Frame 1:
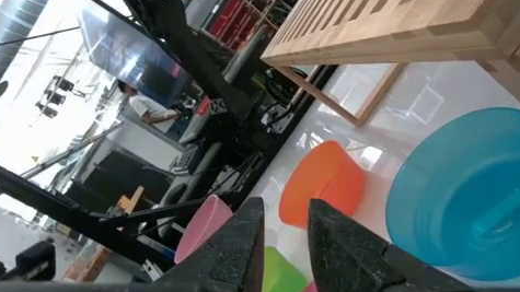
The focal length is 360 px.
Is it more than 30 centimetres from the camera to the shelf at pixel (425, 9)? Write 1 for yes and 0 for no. 0
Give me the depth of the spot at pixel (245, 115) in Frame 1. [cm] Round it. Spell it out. seventy-five centimetres
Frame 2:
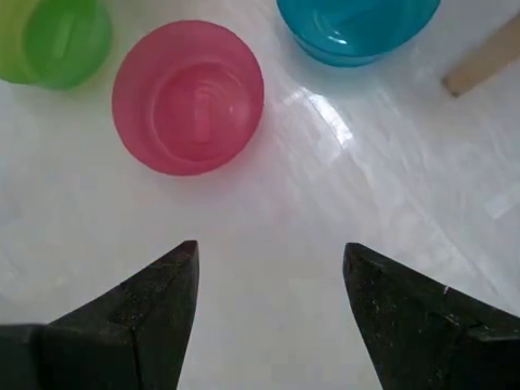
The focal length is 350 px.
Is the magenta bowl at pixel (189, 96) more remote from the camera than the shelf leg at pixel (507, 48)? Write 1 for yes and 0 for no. 1
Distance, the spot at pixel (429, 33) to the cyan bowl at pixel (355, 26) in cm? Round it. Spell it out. six centimetres
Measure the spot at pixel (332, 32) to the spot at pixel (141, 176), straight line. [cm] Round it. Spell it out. twenty-two centimetres
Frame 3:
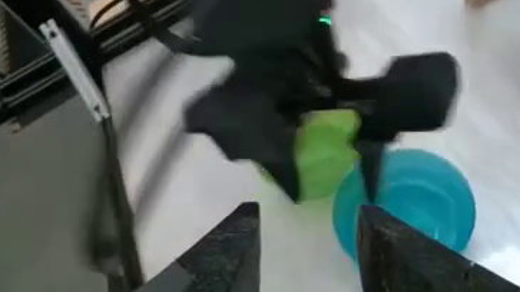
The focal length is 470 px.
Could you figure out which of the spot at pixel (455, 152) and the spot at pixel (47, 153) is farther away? the spot at pixel (47, 153)
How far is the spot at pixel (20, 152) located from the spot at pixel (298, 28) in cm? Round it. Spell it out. two hundred thirty-seven centimetres
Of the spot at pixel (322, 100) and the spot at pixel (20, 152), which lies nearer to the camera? the spot at pixel (322, 100)
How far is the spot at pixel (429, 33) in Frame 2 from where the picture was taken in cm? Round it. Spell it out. thirty-one centimetres
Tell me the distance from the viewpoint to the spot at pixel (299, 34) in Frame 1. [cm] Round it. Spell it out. thirty-three centimetres
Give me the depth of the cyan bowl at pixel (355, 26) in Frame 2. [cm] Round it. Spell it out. thirty centimetres
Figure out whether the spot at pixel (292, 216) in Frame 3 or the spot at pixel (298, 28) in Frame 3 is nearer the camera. the spot at pixel (298, 28) in Frame 3
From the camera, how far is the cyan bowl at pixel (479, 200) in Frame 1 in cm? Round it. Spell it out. twenty-seven centimetres
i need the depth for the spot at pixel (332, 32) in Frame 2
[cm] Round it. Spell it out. thirty-one centimetres
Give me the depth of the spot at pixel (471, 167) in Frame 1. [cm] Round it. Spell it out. twenty-eight centimetres
